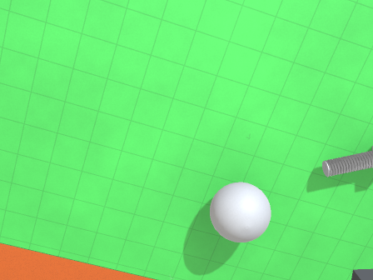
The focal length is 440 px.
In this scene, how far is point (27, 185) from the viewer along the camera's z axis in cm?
30.3

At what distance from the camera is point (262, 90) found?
30.1cm

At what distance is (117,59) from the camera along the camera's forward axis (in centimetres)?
28.2

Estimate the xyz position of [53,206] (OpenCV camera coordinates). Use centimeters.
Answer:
(-9.7, 4.9, 31.0)

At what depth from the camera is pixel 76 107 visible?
28.9cm

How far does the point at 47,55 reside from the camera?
0.276 m

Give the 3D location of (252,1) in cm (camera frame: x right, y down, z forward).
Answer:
(4.0, -8.5, 28.2)

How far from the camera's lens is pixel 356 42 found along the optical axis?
0.298m

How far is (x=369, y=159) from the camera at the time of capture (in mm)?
312

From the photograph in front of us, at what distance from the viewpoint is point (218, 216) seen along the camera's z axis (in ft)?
0.958

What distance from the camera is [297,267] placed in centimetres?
35.2
